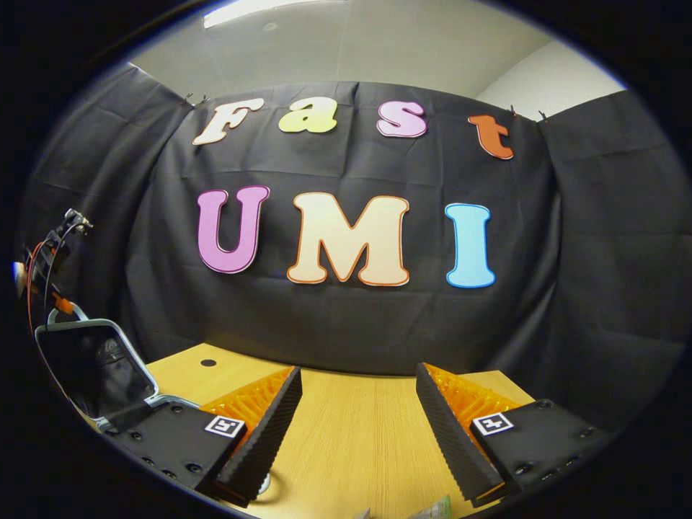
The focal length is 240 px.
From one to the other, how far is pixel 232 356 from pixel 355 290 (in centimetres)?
51.7

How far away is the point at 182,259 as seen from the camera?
689 mm

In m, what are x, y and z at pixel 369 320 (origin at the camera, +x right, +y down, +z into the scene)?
(0.068, 0.203, 0.658)

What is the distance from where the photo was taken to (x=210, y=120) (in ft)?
2.526

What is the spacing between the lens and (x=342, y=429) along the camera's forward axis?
39.1cm

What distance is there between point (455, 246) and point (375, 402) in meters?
0.579

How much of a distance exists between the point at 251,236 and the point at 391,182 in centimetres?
48.1

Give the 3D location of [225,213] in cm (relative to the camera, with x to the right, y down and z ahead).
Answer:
(-40.7, -17.9, 69.4)

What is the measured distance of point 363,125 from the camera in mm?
727

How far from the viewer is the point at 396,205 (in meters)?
0.689

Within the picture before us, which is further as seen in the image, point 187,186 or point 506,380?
point 187,186

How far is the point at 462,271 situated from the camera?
25.80 inches

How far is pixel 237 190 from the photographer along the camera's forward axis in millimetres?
700

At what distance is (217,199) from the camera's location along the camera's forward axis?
0.692 metres

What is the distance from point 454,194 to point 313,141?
0.530 m

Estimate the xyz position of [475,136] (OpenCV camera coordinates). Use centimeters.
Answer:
(51.7, -58.1, 71.2)

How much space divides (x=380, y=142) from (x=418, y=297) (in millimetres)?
612

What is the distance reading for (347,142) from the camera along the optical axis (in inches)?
28.01

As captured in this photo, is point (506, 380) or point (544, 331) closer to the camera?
point (506, 380)

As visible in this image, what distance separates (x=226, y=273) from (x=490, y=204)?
929mm
